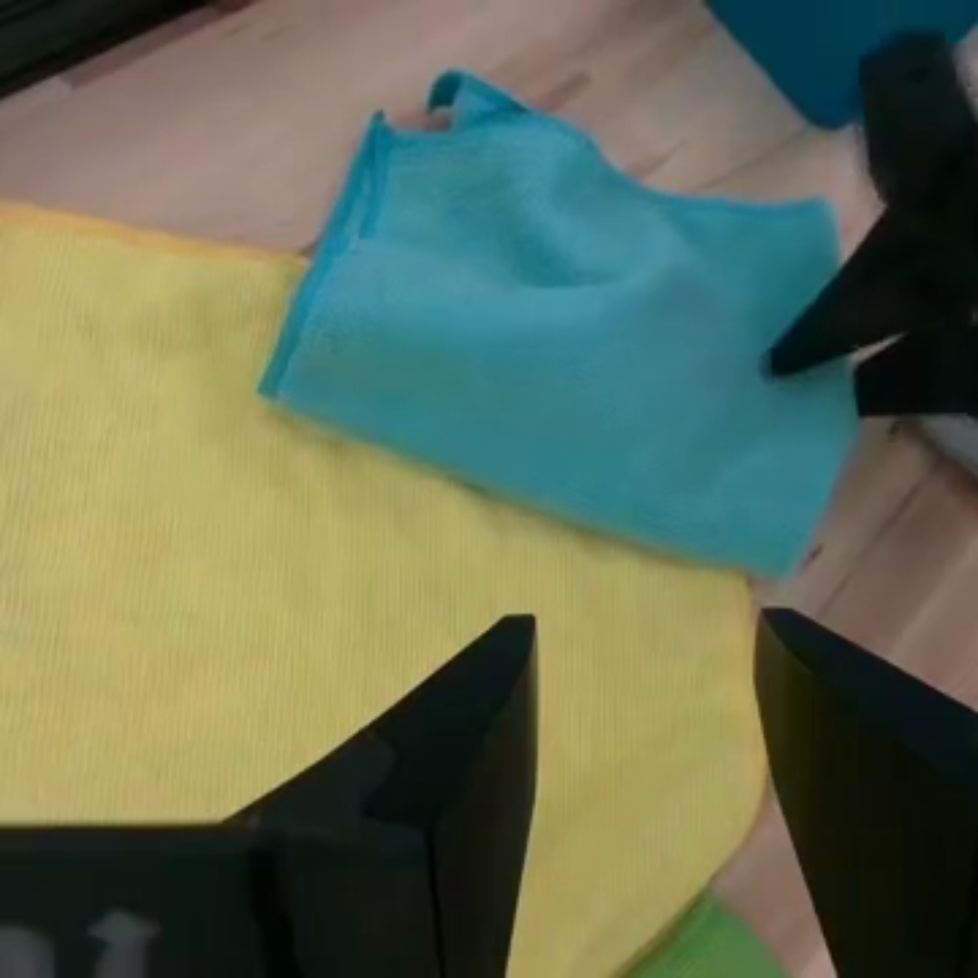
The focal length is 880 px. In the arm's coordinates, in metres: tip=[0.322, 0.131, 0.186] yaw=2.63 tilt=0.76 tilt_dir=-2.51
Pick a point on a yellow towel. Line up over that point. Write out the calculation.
Yellow towel: at (115, 585)
Where the gripper would land: (379, 739)
Offset right in the image ≈ -0.082 m
Offset up in the image ≈ 0.044 m
Image right, in the arm's axes = (cos(yaw), sin(yaw)) = (cos(2.63), sin(2.63)) = (-0.872, 0.490)
Image up, in the arm's axes = (-sin(yaw), cos(yaw)) = (-0.490, -0.872)
Move = offset right · image right + offset up · image up = -0.082 · (-0.872, 0.490) + 0.044 · (-0.490, -0.872) = (0.050, -0.079) m
Goal = tip + move = (0.322, 0.131) + (0.050, -0.079) = (0.372, 0.052) m
Distance to move = √(0.050² + (-0.079)²) = 0.093 m
Lined up before moving (within 0.02 m)? 0.093 ≥ 0.02, so no
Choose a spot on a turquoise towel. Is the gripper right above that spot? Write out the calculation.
Turquoise towel: at (544, 308)
Where the gripper would land: (379, 739)
Offset right in the image ≈ 0.039 m
Offset up in the image ≈ 0.139 m
Image right, in the arm's axes = (cos(yaw), sin(yaw)) = (cos(2.63), sin(2.63)) = (-0.872, 0.490)
Image up, in the arm's axes = (-sin(yaw), cos(yaw)) = (-0.490, -0.872)
Move = offset right · image right + offset up · image up = 0.039 · (-0.872, 0.490) + 0.139 · (-0.490, -0.872) = (-0.102, -0.102) m
Goal = tip + move = (0.322, 0.131) + (-0.102, -0.102) = (0.220, 0.029) m
Distance to move = √((-0.102)² + (-0.102)²) = 0.144 m
Lined up (within 0.02 m)? 0.144 ≥ 0.02, so no
